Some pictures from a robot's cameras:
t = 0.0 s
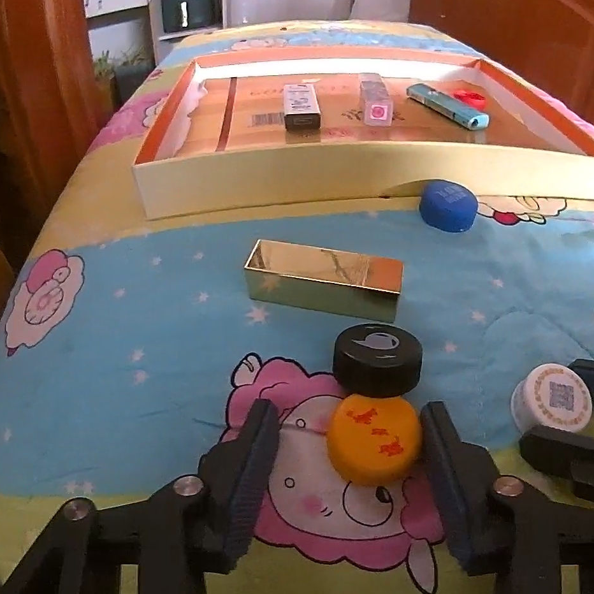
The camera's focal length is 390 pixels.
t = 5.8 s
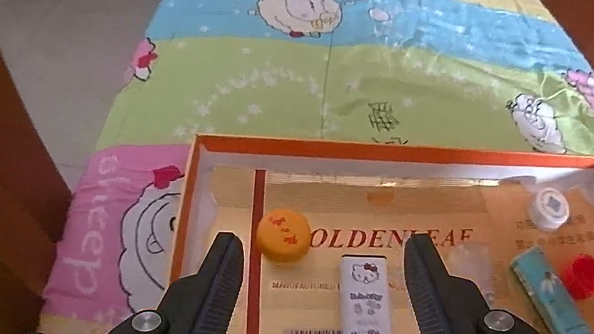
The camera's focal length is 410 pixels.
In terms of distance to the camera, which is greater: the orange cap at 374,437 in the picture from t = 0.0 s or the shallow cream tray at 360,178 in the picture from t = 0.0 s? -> The shallow cream tray.
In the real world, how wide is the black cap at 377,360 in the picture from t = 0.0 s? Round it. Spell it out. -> Three centimetres.
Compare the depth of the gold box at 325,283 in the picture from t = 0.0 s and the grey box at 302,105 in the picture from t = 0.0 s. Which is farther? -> The grey box.
